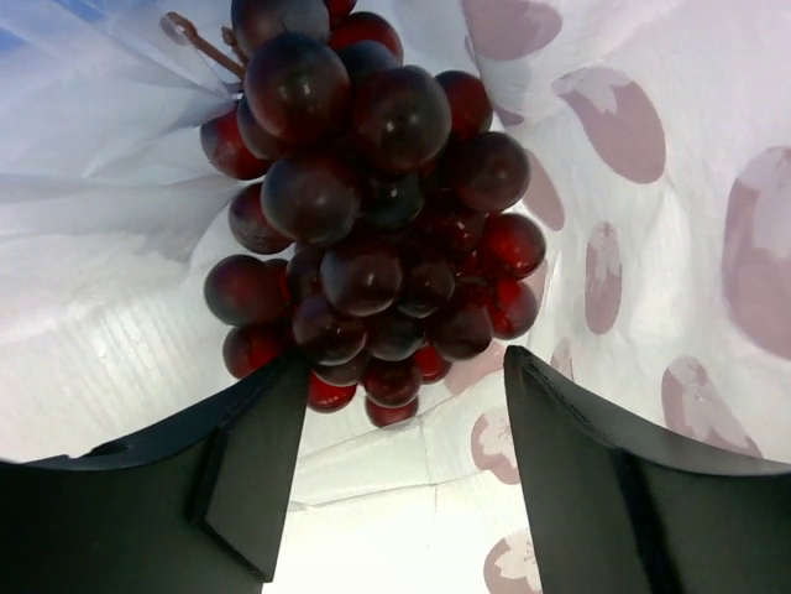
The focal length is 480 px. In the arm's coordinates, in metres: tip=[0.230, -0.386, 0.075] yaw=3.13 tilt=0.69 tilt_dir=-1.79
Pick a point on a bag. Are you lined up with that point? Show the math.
Bag: pixel (647, 108)
Going straight down, the gripper lands at: (404, 360)
Offset right in the image ≈ 0.112 m
Offset up in the image ≈ 0.085 m
Image right, in the arm's axes = (cos(yaw), sin(yaw)) = (cos(3.13), sin(3.13)) = (-1.000, 0.012)
Image up, in the arm's axes = (-sin(yaw), cos(yaw)) = (-0.012, -1.000)
Move = offset right × image right + offset up × image up = 0.112 × (-1.000, 0.012) + 0.085 × (-0.012, -1.000) = (-0.113, -0.084) m
New position = tip + move = (0.230, -0.386) + (-0.113, -0.084) = (0.117, -0.470) m
Length of the move = √((-0.113)² + (-0.084)²) = 0.141 m
Lined up (within 0.02 m)? 0.141 ≥ 0.02, so no
